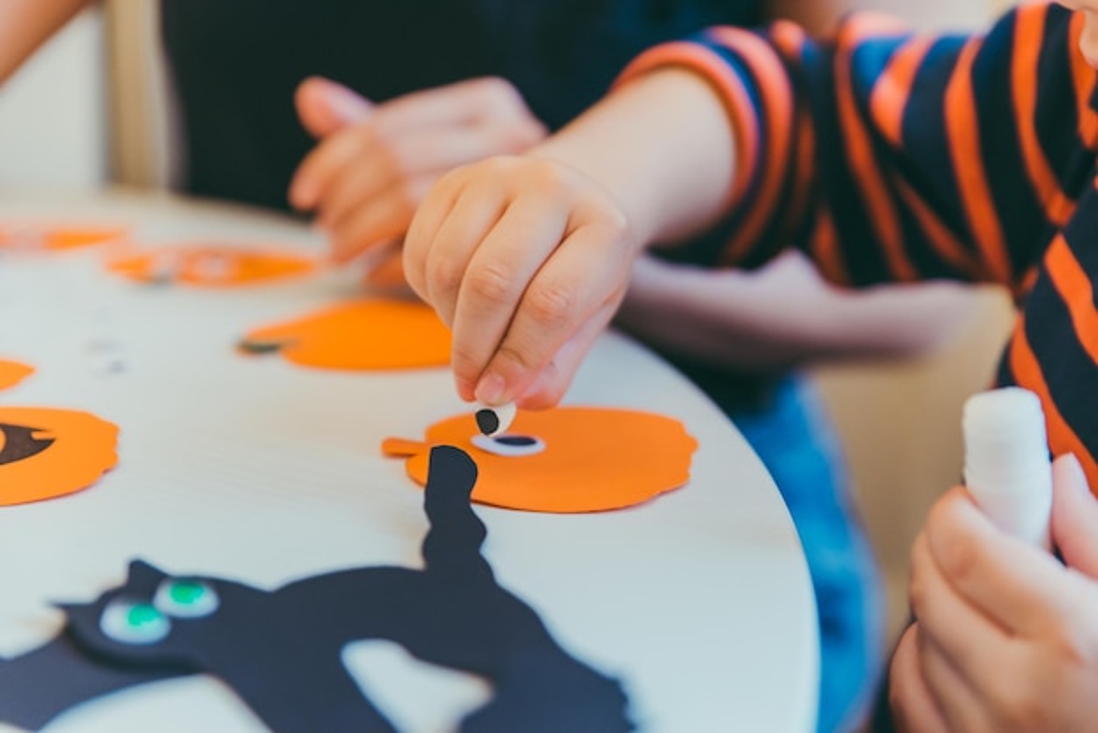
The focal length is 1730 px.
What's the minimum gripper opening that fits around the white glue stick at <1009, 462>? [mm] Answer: 23
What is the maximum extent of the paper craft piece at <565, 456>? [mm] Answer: 101
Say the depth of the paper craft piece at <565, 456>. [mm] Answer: 575
